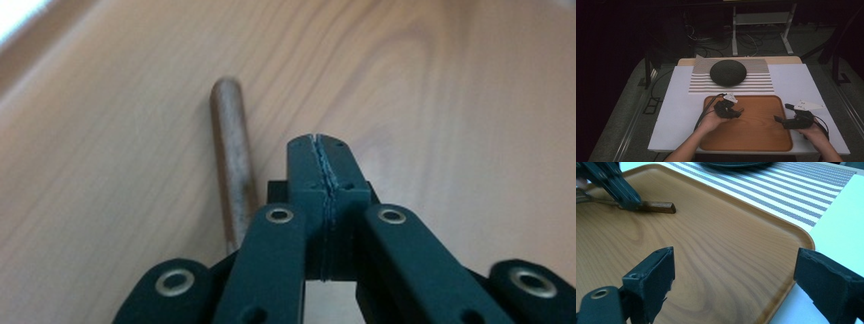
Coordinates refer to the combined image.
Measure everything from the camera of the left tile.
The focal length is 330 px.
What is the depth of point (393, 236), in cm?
6.4
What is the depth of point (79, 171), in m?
0.115
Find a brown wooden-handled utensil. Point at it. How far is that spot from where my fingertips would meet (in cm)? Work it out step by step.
Where the fingertips would meet: pixel (315, 160), depth ≈ 11.2 cm
Brown wooden-handled utensil: pixel (233, 164), depth ≈ 12.0 cm
Forward = object depth − fingertip depth = 12.0 − 11.2 = 0.8 cm
Right of the fingertips ≈ -2.9 cm
Down from the fingertips ≈ 0.2 cm
Straight-line distance = √(forward² + right² + down²) = √(0.8² + (-2.9)² + 0.2²) = 3.0 cm
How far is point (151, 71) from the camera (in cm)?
13.5
